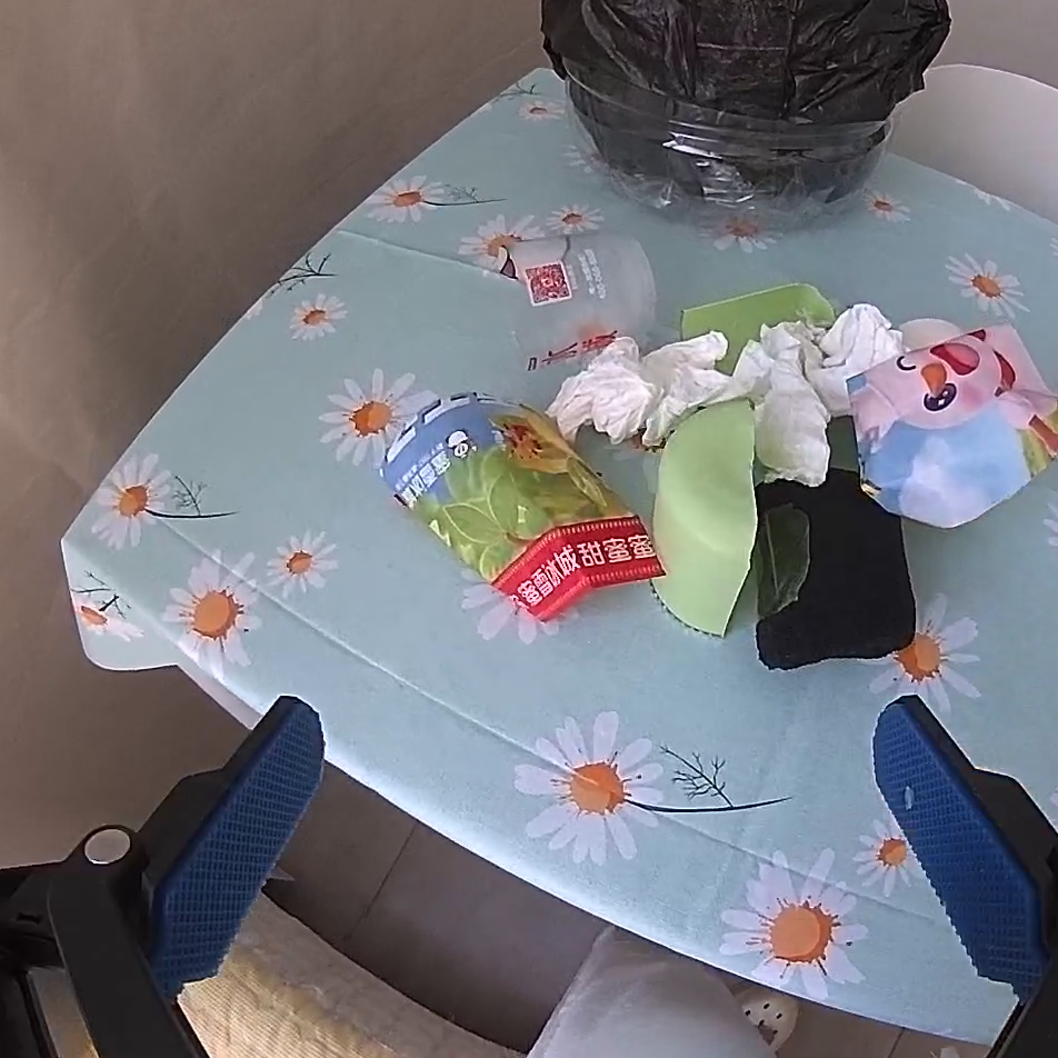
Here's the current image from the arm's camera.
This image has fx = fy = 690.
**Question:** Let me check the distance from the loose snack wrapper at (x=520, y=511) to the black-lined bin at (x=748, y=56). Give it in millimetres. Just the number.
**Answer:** 262

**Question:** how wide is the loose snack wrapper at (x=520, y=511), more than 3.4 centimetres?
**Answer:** Yes

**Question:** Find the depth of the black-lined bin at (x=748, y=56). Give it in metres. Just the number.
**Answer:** 0.294

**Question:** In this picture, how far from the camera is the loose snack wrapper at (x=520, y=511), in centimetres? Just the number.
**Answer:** 27.6

